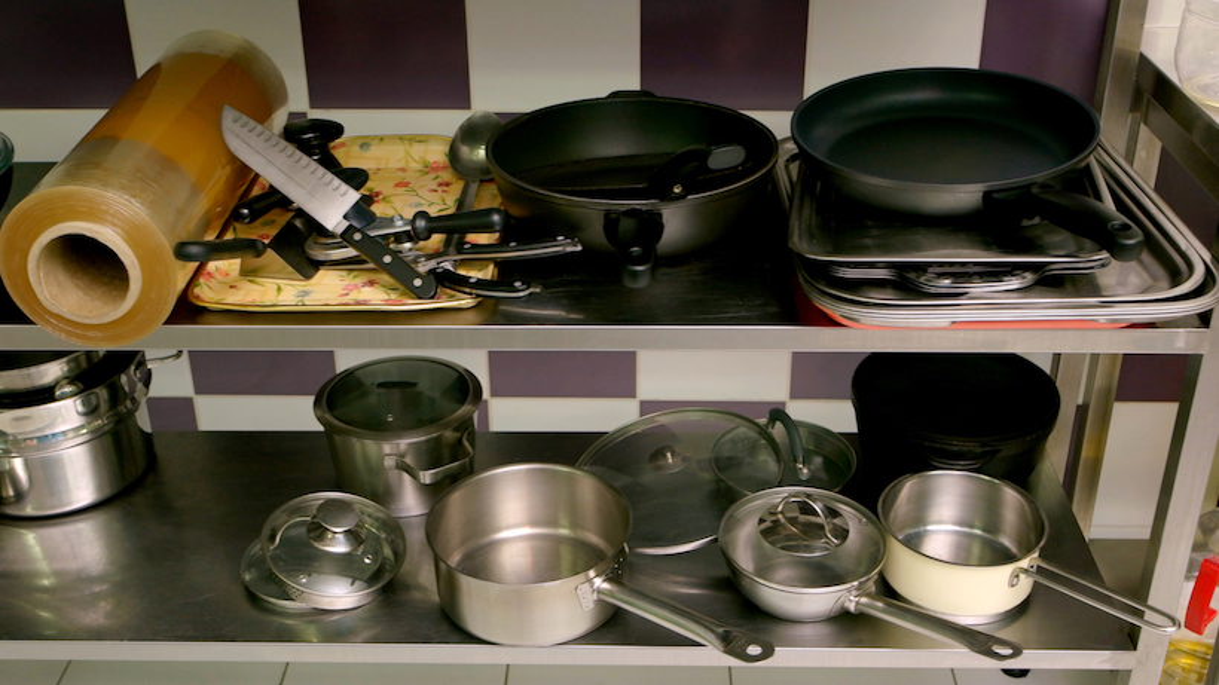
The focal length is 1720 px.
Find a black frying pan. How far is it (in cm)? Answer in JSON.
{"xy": [961, 149], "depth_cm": 160.4}
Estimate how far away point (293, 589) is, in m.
1.690
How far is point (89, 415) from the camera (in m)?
1.786
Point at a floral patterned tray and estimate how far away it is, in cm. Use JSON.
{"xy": [354, 290], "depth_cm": 156.0}
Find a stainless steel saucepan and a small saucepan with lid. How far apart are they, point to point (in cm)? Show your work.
Stainless steel saucepan: at (549, 562), depth ≈ 175.9 cm
Small saucepan with lid: at (824, 563), depth ≈ 169.9 cm
Offset in the image plane ≈ 27.4 cm
Depth offset = 175.9 − 169.9 = 6.0 cm
Total distance = √(offset in the image plane² + depth offset²) = √(27.4² + 6.0²) = 28.0 cm
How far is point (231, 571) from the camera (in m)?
1.762
